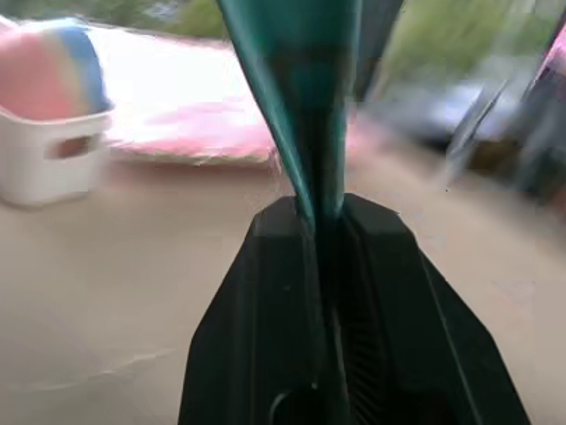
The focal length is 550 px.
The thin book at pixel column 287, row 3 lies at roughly 81 mm from the camera.
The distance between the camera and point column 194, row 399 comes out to 62 mm.
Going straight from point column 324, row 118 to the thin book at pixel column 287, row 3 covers 18 mm.
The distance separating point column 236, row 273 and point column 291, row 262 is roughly 7 mm.
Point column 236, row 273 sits 72 mm from the camera.
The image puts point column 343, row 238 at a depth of 81 mm.
